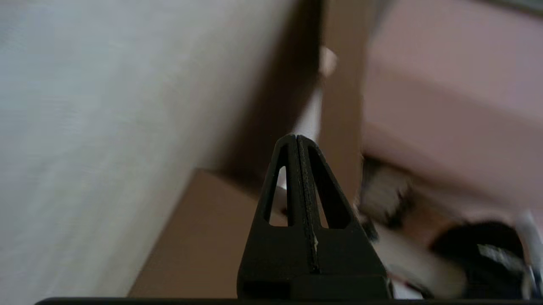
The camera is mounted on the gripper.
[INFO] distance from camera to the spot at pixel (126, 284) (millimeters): 235
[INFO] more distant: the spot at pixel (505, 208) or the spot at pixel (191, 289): spot at pixel (505, 208)
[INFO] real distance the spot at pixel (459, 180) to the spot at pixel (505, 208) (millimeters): 187
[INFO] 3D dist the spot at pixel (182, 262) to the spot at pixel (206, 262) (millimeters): 21
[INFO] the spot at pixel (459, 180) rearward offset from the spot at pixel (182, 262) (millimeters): 642
